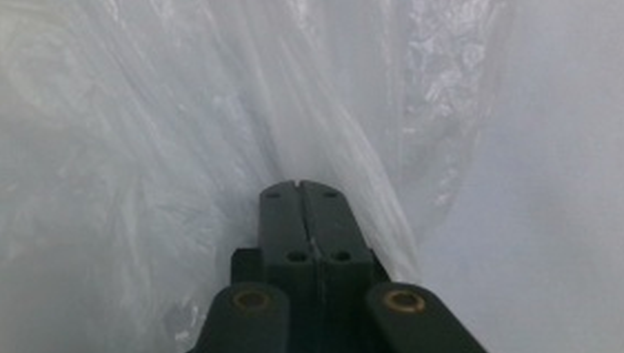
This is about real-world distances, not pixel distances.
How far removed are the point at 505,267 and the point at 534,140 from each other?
0.036 metres

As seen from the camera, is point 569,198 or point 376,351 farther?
point 569,198

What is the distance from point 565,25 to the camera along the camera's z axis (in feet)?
0.480

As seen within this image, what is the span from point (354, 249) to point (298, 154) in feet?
0.156

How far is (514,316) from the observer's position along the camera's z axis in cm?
13.6

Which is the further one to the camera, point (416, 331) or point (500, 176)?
point (500, 176)

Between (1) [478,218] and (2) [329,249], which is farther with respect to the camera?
(1) [478,218]

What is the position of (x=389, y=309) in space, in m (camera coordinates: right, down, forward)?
(0.011, 0.019, 0.071)

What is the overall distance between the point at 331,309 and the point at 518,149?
3.38 inches

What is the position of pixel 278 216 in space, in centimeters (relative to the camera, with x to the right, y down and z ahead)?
(-0.7, 0.8, 9.5)

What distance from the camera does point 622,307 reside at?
0.142m

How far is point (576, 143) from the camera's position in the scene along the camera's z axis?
0.470 ft

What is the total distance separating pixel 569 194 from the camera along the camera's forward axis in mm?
141

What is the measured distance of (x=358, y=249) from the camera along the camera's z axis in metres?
0.084

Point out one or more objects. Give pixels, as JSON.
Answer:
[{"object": "film", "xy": [118, 127]}]

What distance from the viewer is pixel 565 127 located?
14.3 centimetres

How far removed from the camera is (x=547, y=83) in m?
0.143
